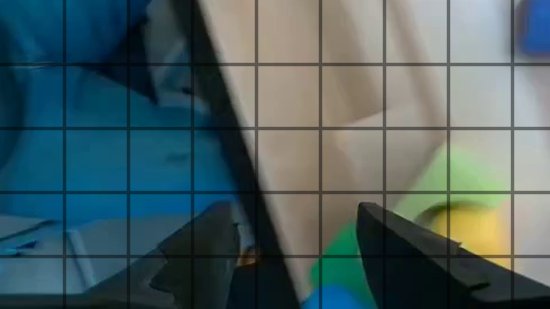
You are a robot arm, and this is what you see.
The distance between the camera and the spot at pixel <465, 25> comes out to 6.5 inches.
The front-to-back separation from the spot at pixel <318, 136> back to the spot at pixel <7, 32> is 16.2 inches.
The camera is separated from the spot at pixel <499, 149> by 6.6 inches.
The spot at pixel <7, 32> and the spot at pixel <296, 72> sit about 25.4 inches from each other.
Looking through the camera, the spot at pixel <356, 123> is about 7.6 inches away.
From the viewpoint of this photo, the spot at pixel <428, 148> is 7.1 inches away.
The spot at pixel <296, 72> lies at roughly 8.0 inches from the camera.
